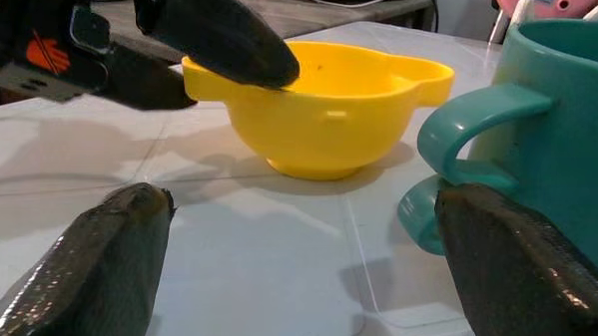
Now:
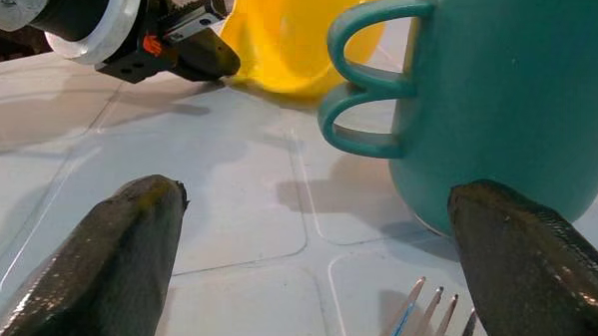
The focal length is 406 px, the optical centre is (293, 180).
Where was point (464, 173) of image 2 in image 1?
hidden
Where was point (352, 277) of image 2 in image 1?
out of view
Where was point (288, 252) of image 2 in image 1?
[346, 333]
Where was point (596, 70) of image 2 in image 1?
out of view
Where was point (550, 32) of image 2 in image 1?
out of view
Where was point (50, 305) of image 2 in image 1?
on the gripper
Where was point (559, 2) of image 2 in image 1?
out of view
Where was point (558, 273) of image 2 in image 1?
on the gripper
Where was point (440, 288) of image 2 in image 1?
out of view
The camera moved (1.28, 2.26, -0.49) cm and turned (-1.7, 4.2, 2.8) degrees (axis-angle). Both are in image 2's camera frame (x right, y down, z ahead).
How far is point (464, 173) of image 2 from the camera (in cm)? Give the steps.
Same point in image 1: hidden, so can't triangulate
Depth by eye ≈ 13.6 cm
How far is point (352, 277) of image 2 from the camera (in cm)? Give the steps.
Same point in image 1: out of view, so can't triangulate
Depth by eye ≈ 14.1 cm
